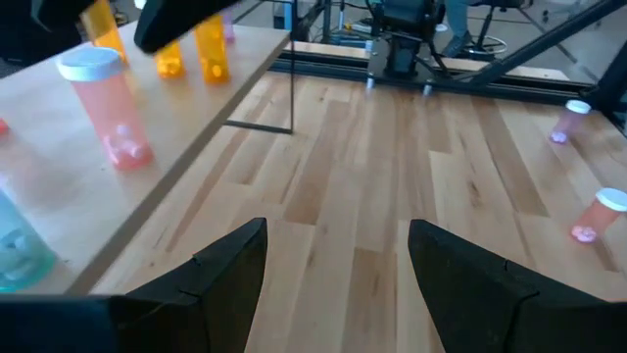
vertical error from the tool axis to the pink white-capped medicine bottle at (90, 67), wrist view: 5.4 centimetres up
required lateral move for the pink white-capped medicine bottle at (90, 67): left
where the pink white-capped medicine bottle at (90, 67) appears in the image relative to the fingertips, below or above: above
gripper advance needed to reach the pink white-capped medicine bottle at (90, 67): 6.3 centimetres
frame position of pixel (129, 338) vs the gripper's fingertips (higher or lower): lower
